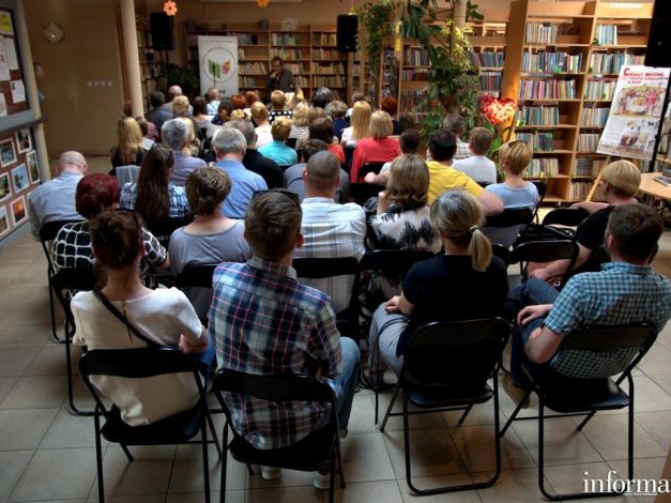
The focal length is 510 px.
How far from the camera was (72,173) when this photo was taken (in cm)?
349

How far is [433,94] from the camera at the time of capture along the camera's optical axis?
20.1ft

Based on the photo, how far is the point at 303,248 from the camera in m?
2.71

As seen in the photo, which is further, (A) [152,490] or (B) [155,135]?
(B) [155,135]

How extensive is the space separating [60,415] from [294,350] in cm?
172

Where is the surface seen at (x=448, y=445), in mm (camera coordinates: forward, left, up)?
(2542, -561, -962)

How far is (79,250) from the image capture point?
262 centimetres

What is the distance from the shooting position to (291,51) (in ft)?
38.6

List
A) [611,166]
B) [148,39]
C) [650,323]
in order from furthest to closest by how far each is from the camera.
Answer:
[148,39]
[611,166]
[650,323]

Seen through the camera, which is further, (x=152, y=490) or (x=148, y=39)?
(x=148, y=39)

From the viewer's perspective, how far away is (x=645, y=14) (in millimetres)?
6035

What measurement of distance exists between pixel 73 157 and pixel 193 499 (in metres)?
2.51

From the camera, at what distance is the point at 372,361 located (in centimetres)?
282

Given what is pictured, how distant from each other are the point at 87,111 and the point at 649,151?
8.90 m

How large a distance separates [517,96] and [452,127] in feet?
6.60

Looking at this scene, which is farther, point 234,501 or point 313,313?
point 234,501

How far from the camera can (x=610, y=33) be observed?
243 inches

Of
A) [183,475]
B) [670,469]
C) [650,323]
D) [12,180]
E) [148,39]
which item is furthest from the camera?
[148,39]

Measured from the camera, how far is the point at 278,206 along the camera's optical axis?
1761 mm

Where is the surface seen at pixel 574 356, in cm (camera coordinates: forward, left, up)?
(211, -98, -43)

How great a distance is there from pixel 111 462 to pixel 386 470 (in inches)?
51.0

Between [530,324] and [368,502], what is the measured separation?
42.1 inches

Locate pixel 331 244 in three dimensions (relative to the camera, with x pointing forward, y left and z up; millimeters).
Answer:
(2709, 23, 37)
